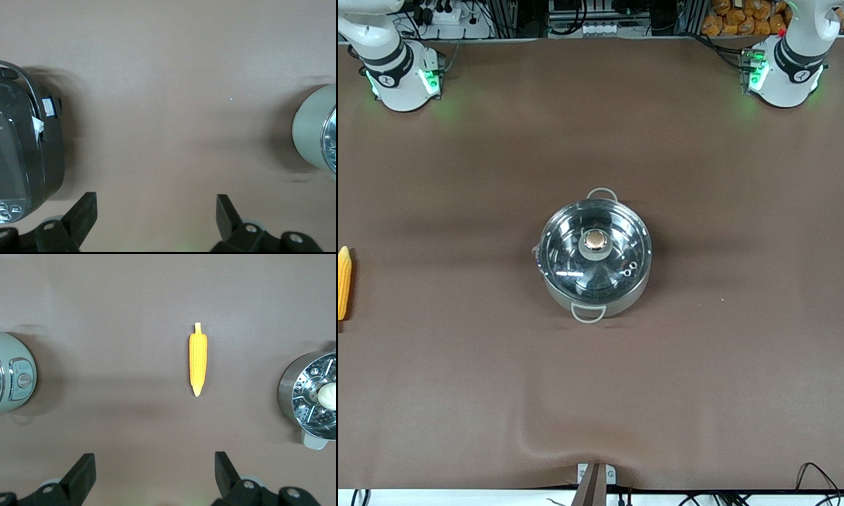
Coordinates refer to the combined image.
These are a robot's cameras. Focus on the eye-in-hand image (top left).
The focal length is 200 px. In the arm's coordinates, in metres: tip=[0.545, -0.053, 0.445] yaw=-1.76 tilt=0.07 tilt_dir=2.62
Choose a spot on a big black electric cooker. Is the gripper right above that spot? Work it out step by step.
Big black electric cooker: pixel (26, 152)
Where the gripper would land: (169, 126)
Offset right in the image ≈ -0.310 m
Offset up in the image ≈ -0.026 m
Image right, in the arm's axes = (cos(yaw), sin(yaw)) = (cos(-1.76), sin(-1.76)) = (-0.188, -0.982)
Image up, in the arm's axes = (-sin(yaw), cos(yaw)) = (0.982, -0.188)
Move = offset right * image right + offset up * image up = -0.310 * (-0.188, -0.982) + (-0.026) * (0.982, -0.188) = (0.033, 0.309) m
Target = tip + move = (0.545, -0.053) + (0.033, 0.309) = (0.578, 0.256) m
Length of the move = sqrt(0.033^2 + 0.309^2) = 0.311 m
Lined up (within 0.02 m)? 0.311 >= 0.02, so no
